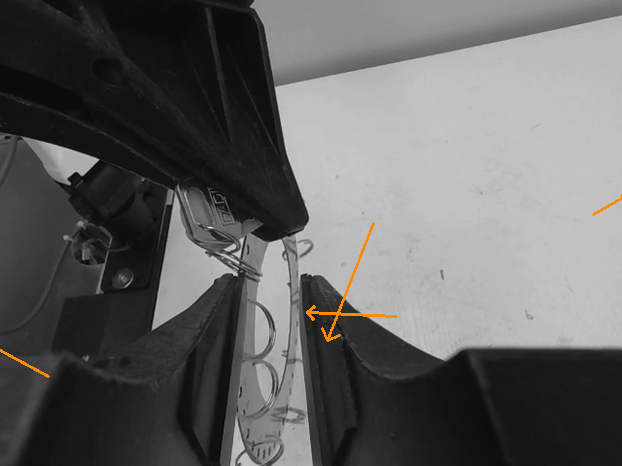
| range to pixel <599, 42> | 63.7 cm |
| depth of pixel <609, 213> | 48.7 cm |
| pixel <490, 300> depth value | 45.4 cm |
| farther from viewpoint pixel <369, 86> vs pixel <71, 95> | pixel <369, 86> |
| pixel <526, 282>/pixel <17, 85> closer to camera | pixel <17, 85> |
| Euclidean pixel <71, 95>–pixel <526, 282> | 46.1 cm |
